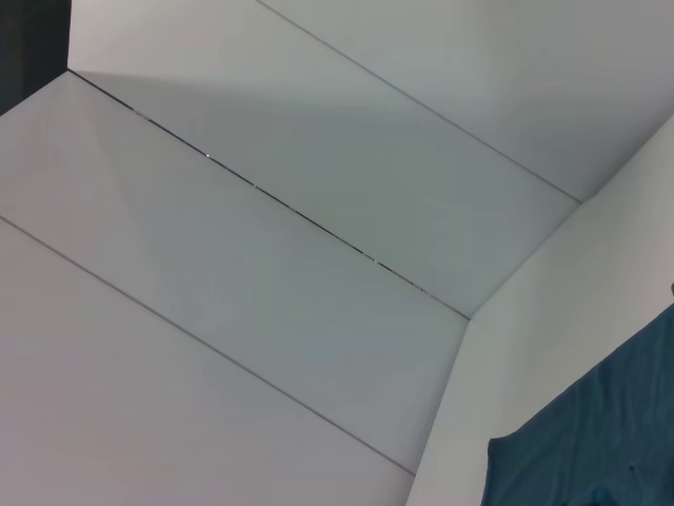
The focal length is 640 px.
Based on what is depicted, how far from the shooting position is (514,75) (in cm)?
111.0

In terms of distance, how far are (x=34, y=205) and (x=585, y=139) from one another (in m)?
1.007

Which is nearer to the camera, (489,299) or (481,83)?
(481,83)

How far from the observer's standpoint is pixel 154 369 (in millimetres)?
1114

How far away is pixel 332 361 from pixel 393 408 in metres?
0.152

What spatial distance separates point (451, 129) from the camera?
1.209 m

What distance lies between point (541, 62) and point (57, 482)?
101.9 centimetres

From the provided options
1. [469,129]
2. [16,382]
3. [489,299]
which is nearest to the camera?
[16,382]

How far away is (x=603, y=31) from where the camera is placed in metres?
1.022

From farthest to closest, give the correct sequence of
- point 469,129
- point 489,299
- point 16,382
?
point 489,299 > point 469,129 > point 16,382

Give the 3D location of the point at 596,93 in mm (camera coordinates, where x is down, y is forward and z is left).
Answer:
(-275, 1087, -427)

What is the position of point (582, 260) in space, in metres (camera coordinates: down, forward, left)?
(0.007, 1.003, -0.374)

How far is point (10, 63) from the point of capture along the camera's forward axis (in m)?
2.350

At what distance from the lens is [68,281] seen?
114.0cm

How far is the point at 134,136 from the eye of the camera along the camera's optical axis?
54.19 inches

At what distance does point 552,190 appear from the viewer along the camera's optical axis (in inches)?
48.32

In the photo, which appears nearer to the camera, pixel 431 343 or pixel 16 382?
pixel 16 382

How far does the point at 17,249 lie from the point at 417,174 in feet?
2.483

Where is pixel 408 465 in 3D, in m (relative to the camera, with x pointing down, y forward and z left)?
(0.393, 1.207, -0.121)

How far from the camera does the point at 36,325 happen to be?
1073 millimetres

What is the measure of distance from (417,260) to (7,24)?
1.811 meters

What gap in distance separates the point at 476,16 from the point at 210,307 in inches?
27.71

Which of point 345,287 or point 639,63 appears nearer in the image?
point 639,63
